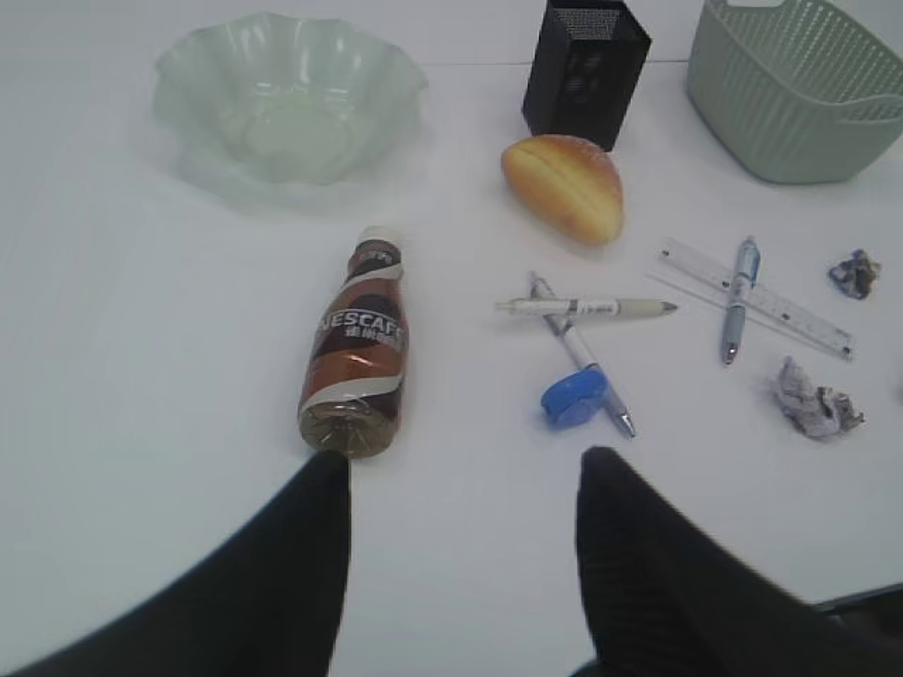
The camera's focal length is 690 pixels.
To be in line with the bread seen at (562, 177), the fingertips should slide eight centimetres right.
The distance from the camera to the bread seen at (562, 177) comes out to fifty-three centimetres.
